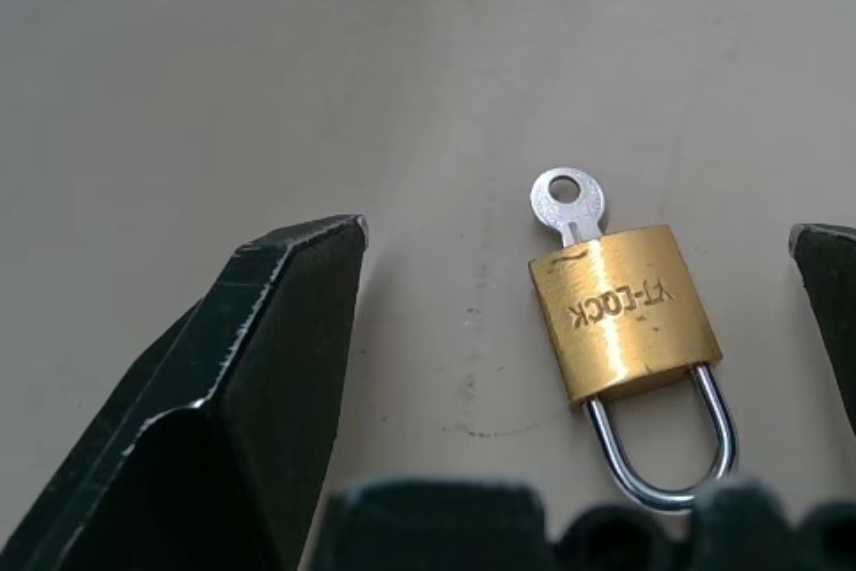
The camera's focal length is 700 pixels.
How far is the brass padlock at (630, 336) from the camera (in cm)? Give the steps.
Physical span ≈ 2.2 cm
Edges: (556, 359), (704, 314)
Apparent span = √((704 − 556)² + (359 − 314)²) = 155 px
Depth = focal length × physical span / apparent span = 700 × 2.2 / 155 = 9.9 cm
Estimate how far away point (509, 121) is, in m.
0.126
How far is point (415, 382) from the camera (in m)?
0.102
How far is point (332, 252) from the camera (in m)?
0.087
